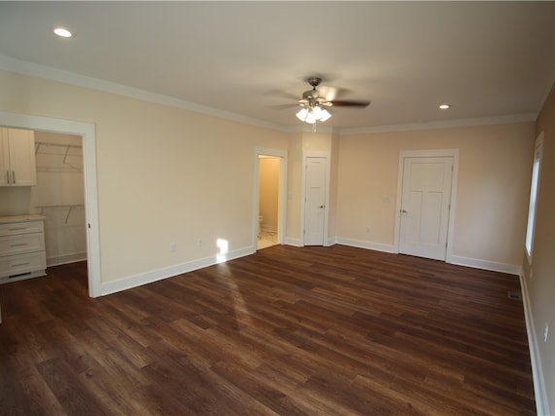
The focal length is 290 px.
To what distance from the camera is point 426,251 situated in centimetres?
575

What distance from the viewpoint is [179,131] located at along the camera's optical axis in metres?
4.49

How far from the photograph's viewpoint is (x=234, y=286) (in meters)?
4.21

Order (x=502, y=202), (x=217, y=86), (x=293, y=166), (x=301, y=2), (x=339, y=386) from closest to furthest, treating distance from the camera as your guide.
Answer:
(x=301, y=2) < (x=339, y=386) < (x=217, y=86) < (x=502, y=202) < (x=293, y=166)

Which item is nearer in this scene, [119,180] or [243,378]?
[243,378]

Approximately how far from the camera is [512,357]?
259 centimetres

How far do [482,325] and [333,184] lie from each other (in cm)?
407

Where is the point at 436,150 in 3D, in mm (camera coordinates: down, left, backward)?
(-1094, -3029, -5488)

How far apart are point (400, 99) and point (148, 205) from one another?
12.5 feet

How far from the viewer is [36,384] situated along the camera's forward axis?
228 centimetres

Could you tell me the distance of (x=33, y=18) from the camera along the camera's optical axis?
7.38 feet

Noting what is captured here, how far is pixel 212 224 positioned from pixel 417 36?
3.99 meters

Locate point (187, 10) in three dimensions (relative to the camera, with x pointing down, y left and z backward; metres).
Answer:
(-1.35, 0.61, -2.03)

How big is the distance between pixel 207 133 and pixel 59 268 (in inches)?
129

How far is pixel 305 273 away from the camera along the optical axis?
15.8 feet

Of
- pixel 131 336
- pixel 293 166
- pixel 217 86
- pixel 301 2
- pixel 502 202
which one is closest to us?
pixel 301 2

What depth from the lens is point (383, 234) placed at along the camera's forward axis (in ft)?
20.5

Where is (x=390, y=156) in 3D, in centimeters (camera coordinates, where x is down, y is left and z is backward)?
(-107, -235, -602)

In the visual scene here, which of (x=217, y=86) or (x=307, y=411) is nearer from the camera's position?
(x=307, y=411)

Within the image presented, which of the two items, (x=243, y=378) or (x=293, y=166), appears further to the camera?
(x=293, y=166)

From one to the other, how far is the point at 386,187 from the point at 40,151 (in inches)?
247

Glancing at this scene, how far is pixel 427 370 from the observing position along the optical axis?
2415 mm

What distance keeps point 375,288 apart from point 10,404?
152 inches
